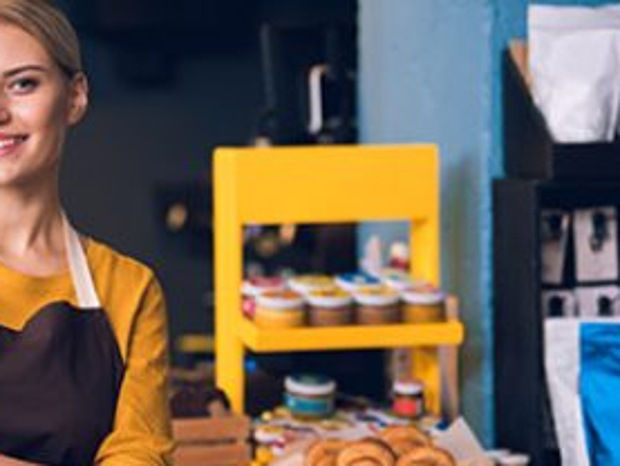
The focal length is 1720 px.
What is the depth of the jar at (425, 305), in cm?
349.2
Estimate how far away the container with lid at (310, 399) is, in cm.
363.9
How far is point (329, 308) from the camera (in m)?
3.46
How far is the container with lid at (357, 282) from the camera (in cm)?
357.8
